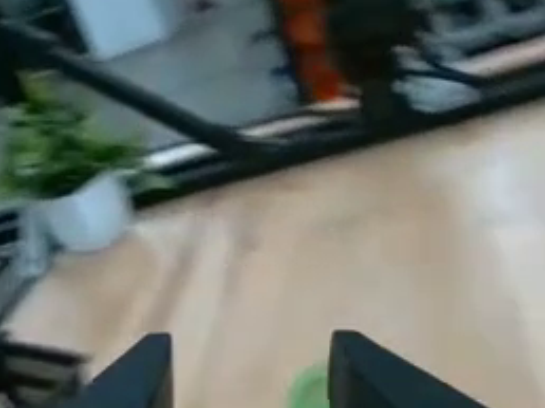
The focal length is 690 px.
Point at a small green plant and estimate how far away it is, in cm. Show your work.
Pixel: (58, 155)
Endpoints: (60, 93), (71, 194)
Span in the image = √((71 - 60)² + (194 - 93)²) = 102 px
Physical span ≈ 10.6 cm
Depth = focal length · physical span / span in the image = 690 · 10.6 / 102 = 71.7 cm
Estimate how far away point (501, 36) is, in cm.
204.1
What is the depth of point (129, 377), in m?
0.086
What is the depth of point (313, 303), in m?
0.469
